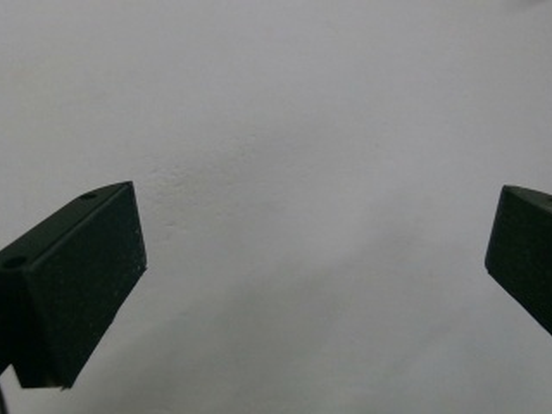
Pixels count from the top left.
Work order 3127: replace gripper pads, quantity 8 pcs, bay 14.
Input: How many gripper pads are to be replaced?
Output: 8 pcs
Input: What distance separates the spot located at x=313, y=259 from the camera in cm?
Output: 14.4
Input: For this image, determine the depth of point x=544, y=161. Measure in cm.
Output: 17.2
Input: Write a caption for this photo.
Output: Two dark gripper fingers stand open over a plain, pale surface.
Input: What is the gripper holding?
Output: nothing
Input: What's the range from the camera to point x=425, y=328 in cm?
Output: 13.2
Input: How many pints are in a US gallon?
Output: 8 pints
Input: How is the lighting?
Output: The lighting is dim and soft, with faint shadows on the surface.
